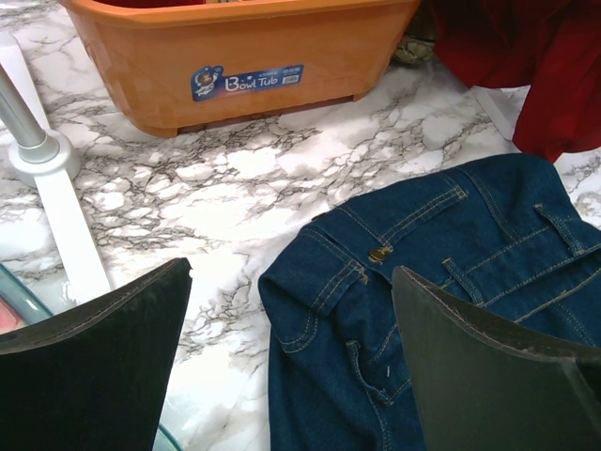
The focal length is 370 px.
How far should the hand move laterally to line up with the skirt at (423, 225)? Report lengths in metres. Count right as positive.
+0.137

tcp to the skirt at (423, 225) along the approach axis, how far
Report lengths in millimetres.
178

